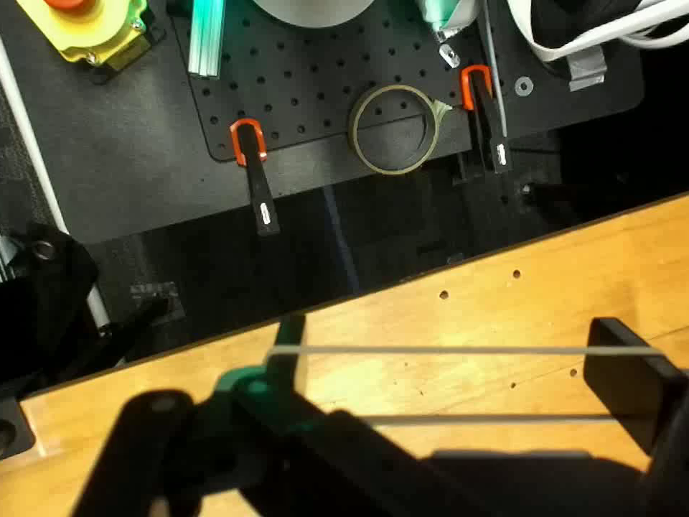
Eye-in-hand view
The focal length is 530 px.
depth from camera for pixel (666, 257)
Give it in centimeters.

Roughly 56.1 cm from the viewpoint.

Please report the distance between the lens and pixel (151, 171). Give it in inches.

Estimated at 19.4 in.

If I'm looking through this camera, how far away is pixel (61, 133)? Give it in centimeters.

Approximately 47.7 cm.

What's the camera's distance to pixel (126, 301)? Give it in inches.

It's roughly 57.1 in from the lens.

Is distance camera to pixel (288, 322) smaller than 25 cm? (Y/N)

Y

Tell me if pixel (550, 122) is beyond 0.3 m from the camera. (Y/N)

Y

